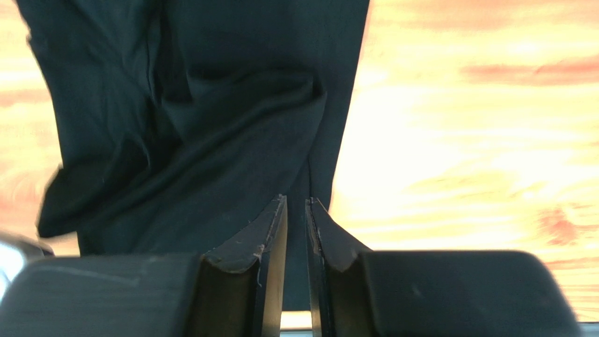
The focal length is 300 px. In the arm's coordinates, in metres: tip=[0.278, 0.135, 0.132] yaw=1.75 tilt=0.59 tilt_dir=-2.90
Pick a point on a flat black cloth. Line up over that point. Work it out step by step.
Flat black cloth: pixel (211, 140)
Where the gripper would land: (301, 147)
Offset right in the picture: about -0.080 m
Offset up in the picture: about 0.005 m
Picture right, in the arm's axes = (cos(yaw), sin(yaw)) = (cos(1.75), sin(1.75)) = (-0.178, 0.984)
Picture up, in the arm's axes = (-sin(yaw), cos(yaw)) = (-0.984, -0.178)
Move = offset right * picture right + offset up * picture up = -0.080 * (-0.178, 0.984) + 0.005 * (-0.984, -0.178) = (0.009, -0.080) m
New position = tip + move = (0.278, 0.135) + (0.009, -0.080) = (0.287, 0.055) m
Distance to move = sqrt(0.009^2 + (-0.080)^2) = 0.081 m
Lined up before the move (within 0.02 m)? 0.081 >= 0.02, so no
